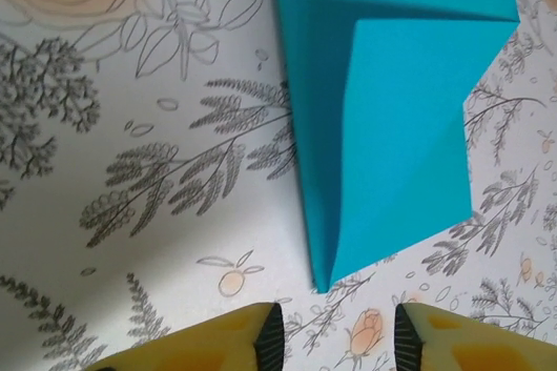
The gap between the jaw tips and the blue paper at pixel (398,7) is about 0.12 m.
